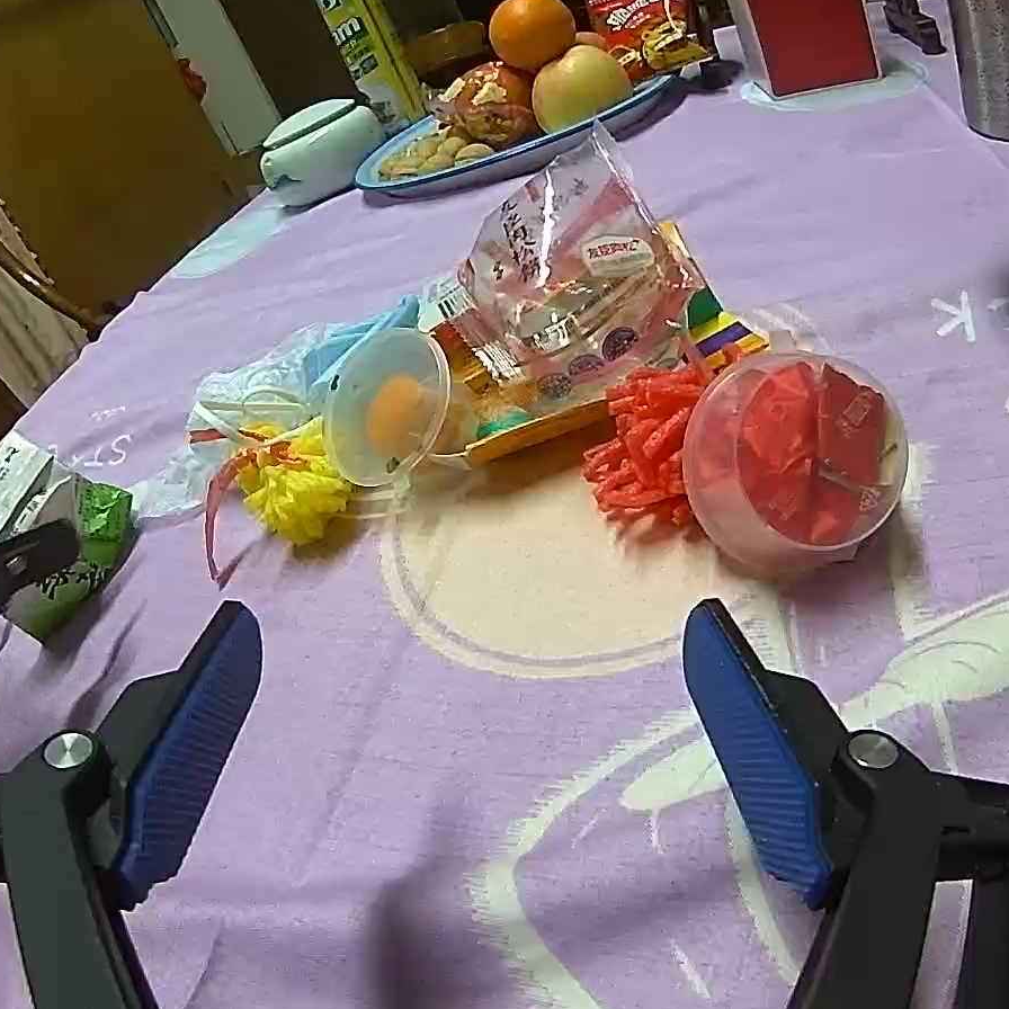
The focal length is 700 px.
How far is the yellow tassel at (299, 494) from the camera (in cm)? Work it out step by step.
Actual size: about 3.8 cm
Endpoints: (273, 444), (321, 536)
Apparent size = sqrt((321 - 273)^2 + (536 - 444)^2) = 104 px
Distance = focal length * actual size / apparent size = 700 * 3.8 / 104 = 25.6 cm
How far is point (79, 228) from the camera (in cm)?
191.3
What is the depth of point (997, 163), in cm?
26.2
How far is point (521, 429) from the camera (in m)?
0.217
